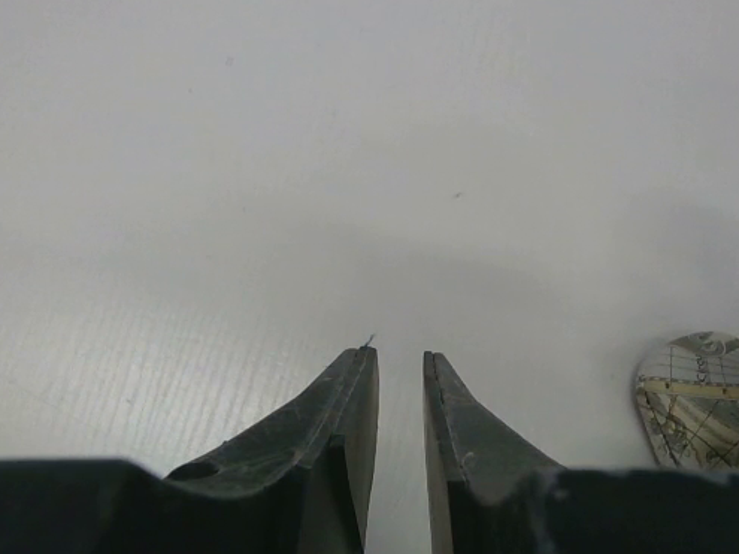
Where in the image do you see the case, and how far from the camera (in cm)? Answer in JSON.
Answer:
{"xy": [706, 397], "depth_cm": 22.9}

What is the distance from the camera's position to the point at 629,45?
337 mm

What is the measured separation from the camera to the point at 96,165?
0.812 feet

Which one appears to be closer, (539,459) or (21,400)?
(539,459)

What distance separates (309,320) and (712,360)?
17.1 cm

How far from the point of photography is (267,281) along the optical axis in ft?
0.807

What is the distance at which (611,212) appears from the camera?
295 millimetres

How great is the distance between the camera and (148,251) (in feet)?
0.788

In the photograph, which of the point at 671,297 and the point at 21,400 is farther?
the point at 671,297

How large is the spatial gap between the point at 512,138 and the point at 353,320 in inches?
5.10

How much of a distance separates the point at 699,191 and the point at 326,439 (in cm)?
30.3

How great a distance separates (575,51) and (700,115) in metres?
0.085

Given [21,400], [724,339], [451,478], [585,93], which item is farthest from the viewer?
[585,93]

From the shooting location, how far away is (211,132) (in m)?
0.263

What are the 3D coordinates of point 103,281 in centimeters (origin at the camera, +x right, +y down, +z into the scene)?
(-10.2, 0.2, 23.3)

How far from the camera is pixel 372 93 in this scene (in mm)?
287

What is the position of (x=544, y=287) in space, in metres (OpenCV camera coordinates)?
(0.083, 0.005, 0.272)

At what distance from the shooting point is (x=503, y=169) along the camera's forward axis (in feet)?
0.948
